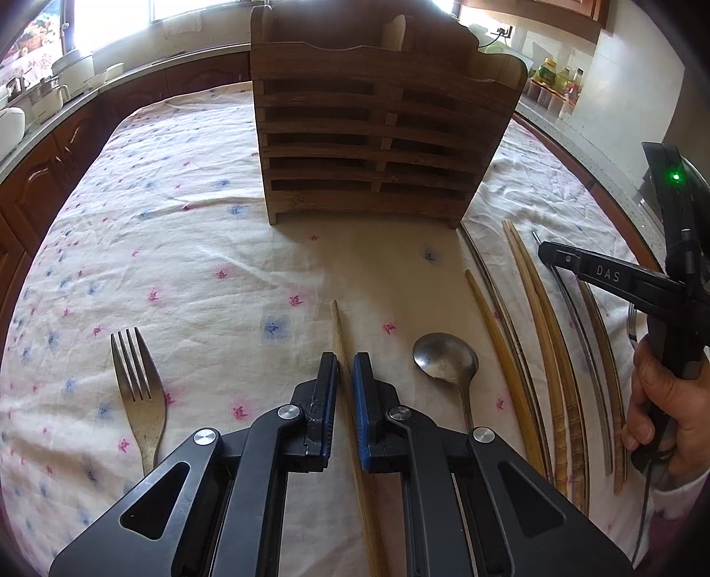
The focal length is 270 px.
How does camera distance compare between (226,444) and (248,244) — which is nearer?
(226,444)

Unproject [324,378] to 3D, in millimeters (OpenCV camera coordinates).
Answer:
(-6, 33, 100)

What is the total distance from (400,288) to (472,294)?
0.162ft

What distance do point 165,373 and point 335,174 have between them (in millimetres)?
142

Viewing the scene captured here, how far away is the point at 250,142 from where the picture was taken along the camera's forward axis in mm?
239

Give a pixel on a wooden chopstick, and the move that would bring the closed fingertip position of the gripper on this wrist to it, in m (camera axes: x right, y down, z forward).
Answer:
(338, 329), offset (-0.001, -0.016, 0.005)

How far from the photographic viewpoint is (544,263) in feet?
0.612

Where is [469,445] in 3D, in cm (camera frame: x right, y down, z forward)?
(3.7, 4.5, 6.4)

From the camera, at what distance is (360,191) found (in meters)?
0.163

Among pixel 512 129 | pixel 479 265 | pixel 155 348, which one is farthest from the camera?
pixel 512 129

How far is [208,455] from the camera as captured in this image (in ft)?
0.190

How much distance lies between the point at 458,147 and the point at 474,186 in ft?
0.119

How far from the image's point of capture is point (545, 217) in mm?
226

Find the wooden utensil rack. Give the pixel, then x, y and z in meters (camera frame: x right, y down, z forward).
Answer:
(372, 132), at (0.017, -0.084, 0.128)

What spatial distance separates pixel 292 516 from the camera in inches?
3.32

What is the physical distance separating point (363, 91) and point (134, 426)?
19.9 cm

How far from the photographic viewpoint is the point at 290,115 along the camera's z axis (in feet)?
0.380

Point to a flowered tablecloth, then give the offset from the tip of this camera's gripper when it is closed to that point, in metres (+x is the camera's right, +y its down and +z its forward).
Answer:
[187, 231], offset (-0.106, -0.076, 0.034)

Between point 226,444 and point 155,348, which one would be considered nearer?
point 226,444

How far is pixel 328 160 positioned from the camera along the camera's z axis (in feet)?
0.469
